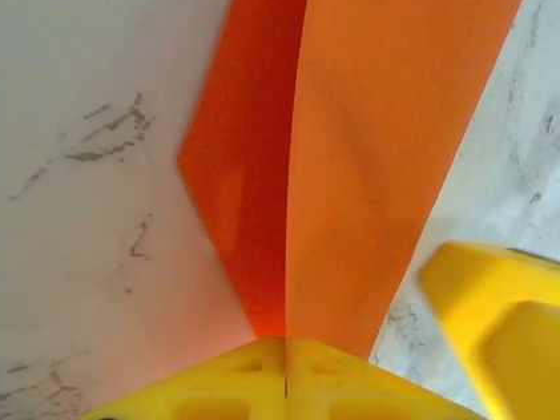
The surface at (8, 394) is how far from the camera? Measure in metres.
0.078 m
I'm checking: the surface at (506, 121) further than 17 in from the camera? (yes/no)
No
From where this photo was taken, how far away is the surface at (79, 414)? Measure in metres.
0.090 m
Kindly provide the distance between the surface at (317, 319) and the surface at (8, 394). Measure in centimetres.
7.6 cm
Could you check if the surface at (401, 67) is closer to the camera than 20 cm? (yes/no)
Yes
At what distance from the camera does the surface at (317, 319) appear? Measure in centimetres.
13.4 cm
